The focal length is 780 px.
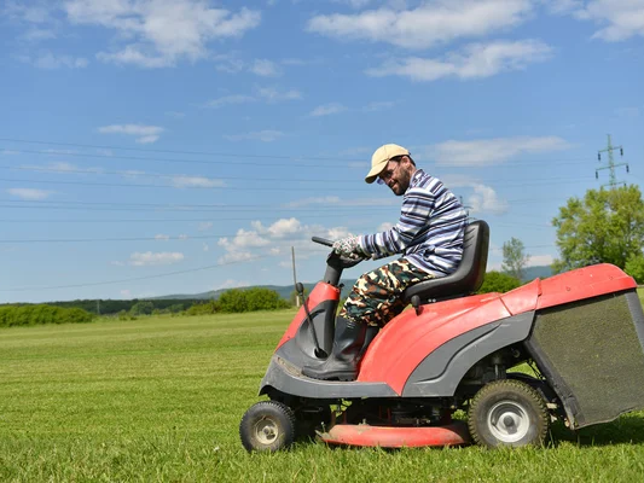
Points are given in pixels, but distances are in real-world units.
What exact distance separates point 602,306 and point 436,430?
149 cm

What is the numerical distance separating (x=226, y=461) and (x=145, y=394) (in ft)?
23.8

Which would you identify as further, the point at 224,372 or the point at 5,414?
the point at 224,372

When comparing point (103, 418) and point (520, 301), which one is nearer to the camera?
point (520, 301)

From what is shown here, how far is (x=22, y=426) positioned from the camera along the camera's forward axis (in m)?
9.86

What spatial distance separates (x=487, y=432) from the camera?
552cm

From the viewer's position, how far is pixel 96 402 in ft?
38.6

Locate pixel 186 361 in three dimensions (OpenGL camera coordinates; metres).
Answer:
(-3.16, -2.81, -18.17)

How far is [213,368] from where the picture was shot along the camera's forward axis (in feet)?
52.1

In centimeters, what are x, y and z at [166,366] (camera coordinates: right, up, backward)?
(-346, -278, -1729)

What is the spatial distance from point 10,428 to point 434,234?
6676 millimetres

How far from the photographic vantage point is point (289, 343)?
6.35 metres

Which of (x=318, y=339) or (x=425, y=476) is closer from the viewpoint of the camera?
(x=425, y=476)

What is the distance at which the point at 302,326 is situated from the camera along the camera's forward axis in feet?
20.8

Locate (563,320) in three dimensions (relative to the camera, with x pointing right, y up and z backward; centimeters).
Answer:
(168, -55, -545)

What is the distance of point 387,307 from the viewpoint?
5.97 meters

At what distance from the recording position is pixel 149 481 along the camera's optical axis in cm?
509

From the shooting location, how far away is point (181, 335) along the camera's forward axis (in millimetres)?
31475

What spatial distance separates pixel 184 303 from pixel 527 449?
221ft

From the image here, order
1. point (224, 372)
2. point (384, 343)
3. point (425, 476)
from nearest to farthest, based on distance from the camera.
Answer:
point (425, 476) < point (384, 343) < point (224, 372)

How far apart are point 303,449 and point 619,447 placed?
229cm

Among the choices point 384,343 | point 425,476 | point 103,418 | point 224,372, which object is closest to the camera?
point 425,476

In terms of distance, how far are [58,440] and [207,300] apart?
6048 cm
